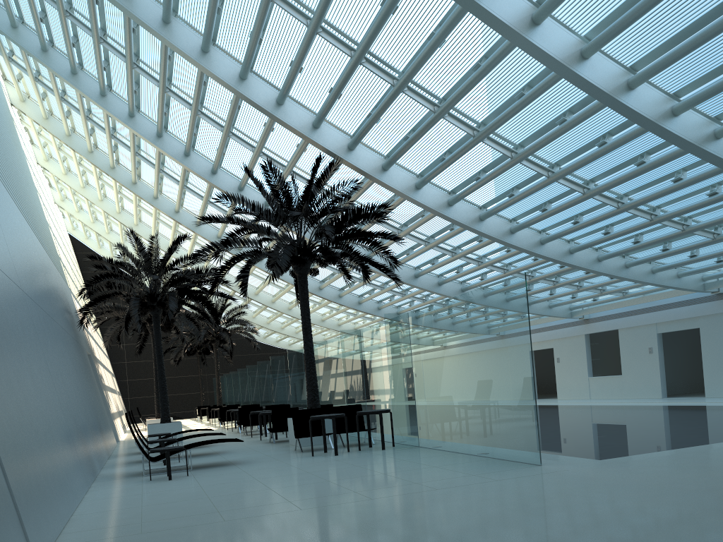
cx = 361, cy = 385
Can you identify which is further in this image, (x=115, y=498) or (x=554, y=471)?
(x=115, y=498)

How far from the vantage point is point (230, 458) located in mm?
12896

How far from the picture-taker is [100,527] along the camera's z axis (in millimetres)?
6610

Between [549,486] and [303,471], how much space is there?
422 centimetres

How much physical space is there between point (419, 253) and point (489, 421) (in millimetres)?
11068

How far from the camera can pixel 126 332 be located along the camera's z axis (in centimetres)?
2044

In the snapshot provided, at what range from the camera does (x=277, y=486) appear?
8472 mm

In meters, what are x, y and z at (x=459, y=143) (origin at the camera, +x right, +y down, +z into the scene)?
(2.16, -5.34, 13.59)

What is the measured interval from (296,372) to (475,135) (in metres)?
9.86

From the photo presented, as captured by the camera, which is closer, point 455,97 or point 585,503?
point 585,503

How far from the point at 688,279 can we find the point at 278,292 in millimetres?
19514

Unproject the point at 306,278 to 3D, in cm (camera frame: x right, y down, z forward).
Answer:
(-134, -259, 1489)

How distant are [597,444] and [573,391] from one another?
52.1 ft

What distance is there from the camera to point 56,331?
41.6 feet

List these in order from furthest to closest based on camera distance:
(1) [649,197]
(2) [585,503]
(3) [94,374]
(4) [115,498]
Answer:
(3) [94,374] > (1) [649,197] > (4) [115,498] > (2) [585,503]

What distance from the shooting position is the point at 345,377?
14.6 meters

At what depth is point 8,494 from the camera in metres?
4.98

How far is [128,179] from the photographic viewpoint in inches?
967

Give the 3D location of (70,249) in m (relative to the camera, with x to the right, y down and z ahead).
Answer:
(-17.23, -8.07, 36.50)

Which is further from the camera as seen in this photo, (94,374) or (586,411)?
(94,374)

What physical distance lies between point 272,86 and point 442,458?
9853 millimetres

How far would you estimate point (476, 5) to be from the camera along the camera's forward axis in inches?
355

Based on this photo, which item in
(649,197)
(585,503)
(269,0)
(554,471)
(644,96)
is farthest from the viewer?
(649,197)
